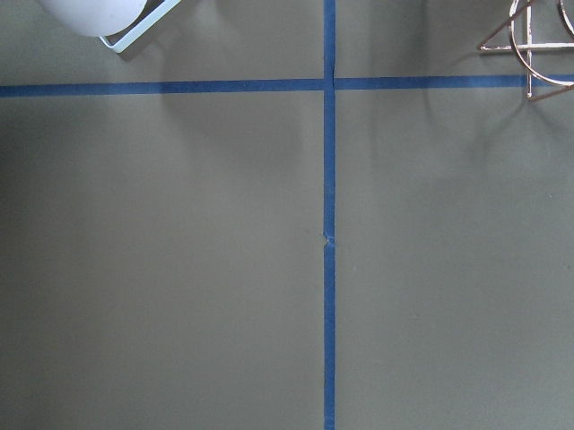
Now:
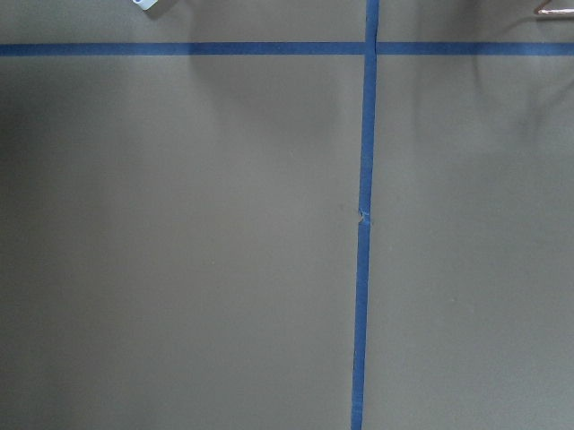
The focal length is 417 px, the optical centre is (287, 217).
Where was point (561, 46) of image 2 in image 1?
[504, 78]
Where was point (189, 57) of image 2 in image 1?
[161, 96]
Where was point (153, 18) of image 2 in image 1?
[126, 60]
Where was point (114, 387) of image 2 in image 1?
[96, 409]
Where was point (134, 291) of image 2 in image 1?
[114, 316]
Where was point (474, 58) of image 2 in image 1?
[425, 91]
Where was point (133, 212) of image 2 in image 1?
[111, 241]
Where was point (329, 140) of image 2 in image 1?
[294, 169]
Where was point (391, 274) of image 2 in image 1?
[356, 293]
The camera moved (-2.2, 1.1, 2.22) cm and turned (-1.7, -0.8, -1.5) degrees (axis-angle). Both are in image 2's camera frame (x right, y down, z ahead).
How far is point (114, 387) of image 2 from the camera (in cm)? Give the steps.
Match in image 1: (96, 409)
Lens distortion: small
With the camera's turn undone = (96, 409) rotated by (1.7, 0.8, 1.5) degrees = (101, 388)
Parallax in x = 101 − 114 = -13 px
Pixels from centre = 101 − 287 = -186 px
Depth = (focal length × move right − pixels from centre × move ahead) / parallax = (417 × (-2.2) − (-186) × 2.22) / (-13) = (-917.4 − (-412.92)) / (-13) = -504.48 / (-13) = 38.8 cm
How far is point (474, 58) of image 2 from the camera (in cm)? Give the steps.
Match in image 1: (425, 91)
Lens distortion: small
With the camera's turn undone = (425, 91) rotated by (1.7, 0.8, 1.5) degrees = (436, 81)
Parallax in x = 436 − 474 = -38 px
Pixels from centre = 436 − 287 = 149 px
Depth = (focal length × move right − pixels from centre × move ahead) / parallax = (417 × (-2.2) − 149 × 2.22) / (-38) = (-917.4 − 330.78) / (-38) = -1248.18 / (-38) = 32.8 cm
